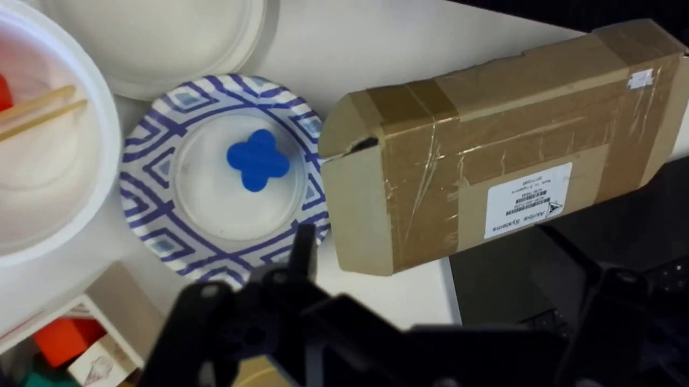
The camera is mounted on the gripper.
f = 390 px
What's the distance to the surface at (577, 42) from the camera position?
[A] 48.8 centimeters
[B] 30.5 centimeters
B
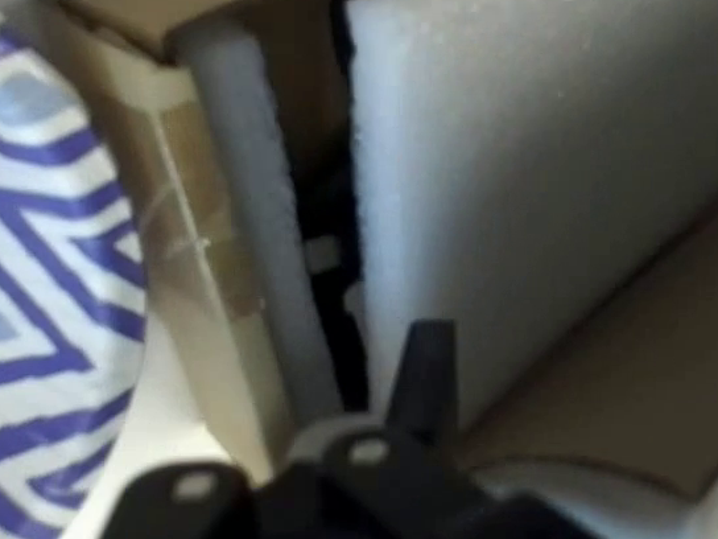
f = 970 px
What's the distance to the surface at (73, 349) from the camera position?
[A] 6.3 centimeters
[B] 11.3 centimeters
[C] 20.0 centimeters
C
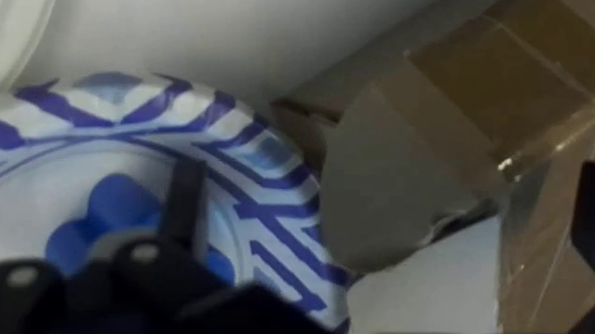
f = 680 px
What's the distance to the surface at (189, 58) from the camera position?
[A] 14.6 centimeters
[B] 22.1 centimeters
B
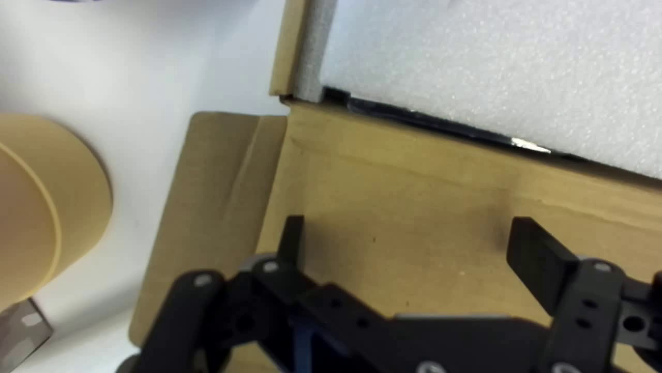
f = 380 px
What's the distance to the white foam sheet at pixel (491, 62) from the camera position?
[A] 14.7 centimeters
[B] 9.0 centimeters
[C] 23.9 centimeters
A
